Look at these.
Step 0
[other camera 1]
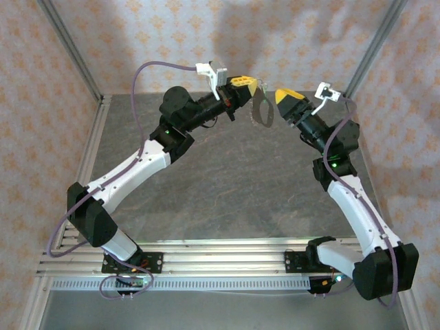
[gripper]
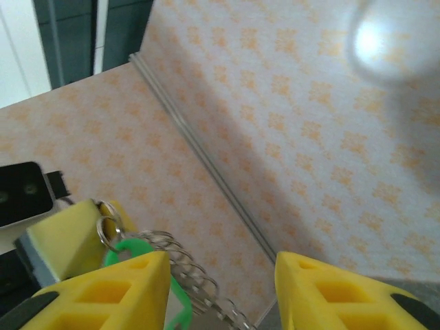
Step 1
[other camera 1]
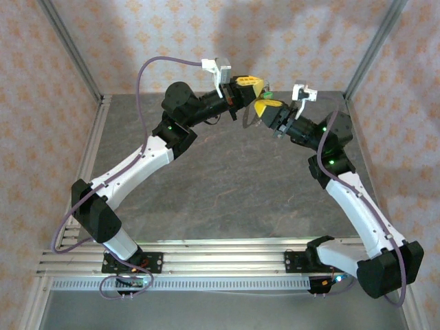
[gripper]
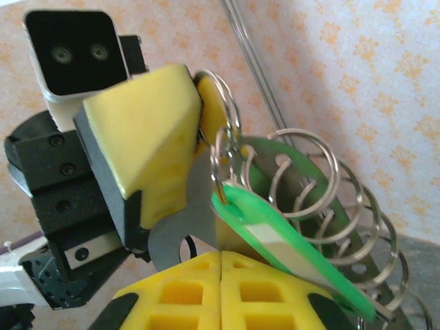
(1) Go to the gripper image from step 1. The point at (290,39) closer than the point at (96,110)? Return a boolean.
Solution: false
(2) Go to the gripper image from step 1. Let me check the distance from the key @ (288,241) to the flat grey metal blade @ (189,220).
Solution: Around 1.8 inches.
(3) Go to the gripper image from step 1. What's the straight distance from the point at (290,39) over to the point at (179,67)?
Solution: 28.2 inches
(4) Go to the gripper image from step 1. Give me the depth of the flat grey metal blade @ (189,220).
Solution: 4.0 inches, roughly.
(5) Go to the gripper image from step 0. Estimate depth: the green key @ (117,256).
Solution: It's roughly 5.2 inches from the lens.
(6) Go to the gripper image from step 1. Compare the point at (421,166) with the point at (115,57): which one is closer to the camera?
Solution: Closer: the point at (115,57)
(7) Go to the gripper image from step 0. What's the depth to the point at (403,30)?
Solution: The camera is 15.4 inches from the point at (403,30).
